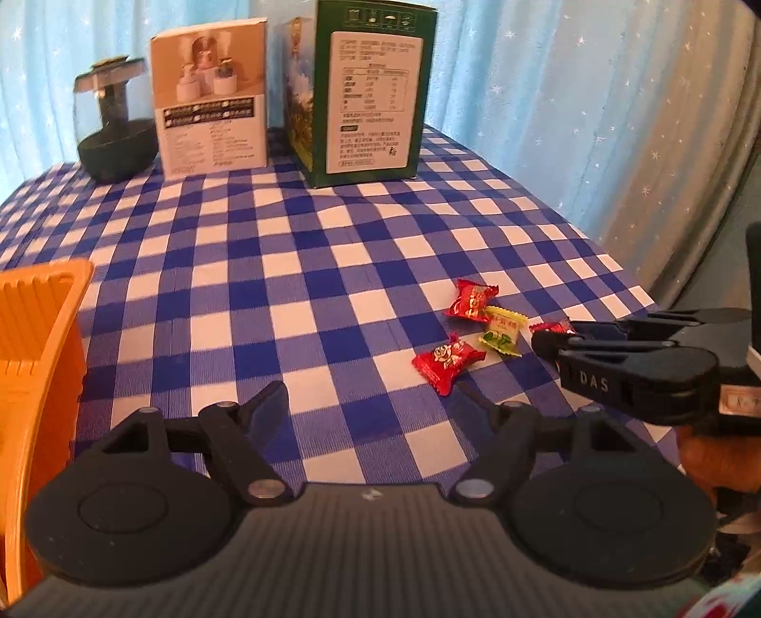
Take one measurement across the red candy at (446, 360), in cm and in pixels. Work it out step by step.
Real span ≈ 3.2 cm
Edge pixels: (427, 380), (465, 342)
Span in pixels = √((465 - 427)² + (380 - 342)²) = 54 px
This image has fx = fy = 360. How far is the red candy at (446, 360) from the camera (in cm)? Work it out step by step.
Depth = focal length · real span / span in pixels = 360 · 3.2 / 54 = 21.3 cm
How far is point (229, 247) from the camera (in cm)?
27.5
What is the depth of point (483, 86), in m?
0.606
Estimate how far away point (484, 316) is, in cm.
23.3
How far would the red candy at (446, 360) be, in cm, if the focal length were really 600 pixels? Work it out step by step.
Depth = focal length · real span / span in pixels = 600 · 3.2 / 54 = 35.6 cm
